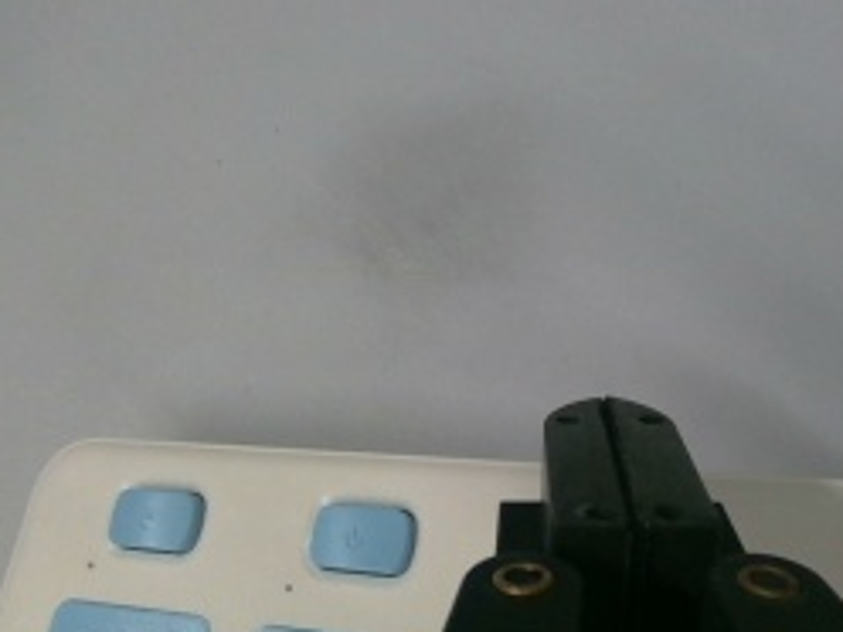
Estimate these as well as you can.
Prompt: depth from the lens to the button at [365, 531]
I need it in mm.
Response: Roughly 127 mm.

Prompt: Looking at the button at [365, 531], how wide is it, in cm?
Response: That'd be about 1.2 cm.

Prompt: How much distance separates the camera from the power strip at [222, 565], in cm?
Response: 13.1 cm.

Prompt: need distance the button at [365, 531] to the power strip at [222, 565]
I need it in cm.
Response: 2.8 cm or so.

